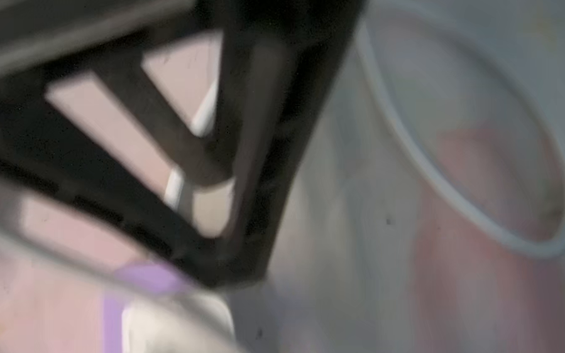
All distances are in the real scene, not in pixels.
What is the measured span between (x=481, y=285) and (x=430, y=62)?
10.8cm

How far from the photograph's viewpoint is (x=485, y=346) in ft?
0.761

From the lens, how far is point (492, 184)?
9.83 inches

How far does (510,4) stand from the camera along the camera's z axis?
0.904 feet

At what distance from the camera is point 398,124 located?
0.237m

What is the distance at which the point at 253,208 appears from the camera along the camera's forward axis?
0.079 m

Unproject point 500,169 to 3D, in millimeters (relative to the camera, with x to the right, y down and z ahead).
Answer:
(107, -5, 253)

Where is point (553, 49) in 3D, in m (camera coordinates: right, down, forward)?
(0.145, -0.068, 0.278)

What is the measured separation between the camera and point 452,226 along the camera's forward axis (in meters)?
0.238

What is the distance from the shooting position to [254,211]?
8.0 cm

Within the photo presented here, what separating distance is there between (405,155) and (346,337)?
89 millimetres

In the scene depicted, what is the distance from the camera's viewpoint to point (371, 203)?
22.7 centimetres

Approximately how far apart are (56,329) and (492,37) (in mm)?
268

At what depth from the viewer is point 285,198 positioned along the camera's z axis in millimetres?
78

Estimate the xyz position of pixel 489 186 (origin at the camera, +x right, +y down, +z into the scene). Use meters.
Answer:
(0.100, 0.003, 0.249)

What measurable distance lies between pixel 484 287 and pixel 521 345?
29 mm

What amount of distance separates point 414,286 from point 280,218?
0.162 meters
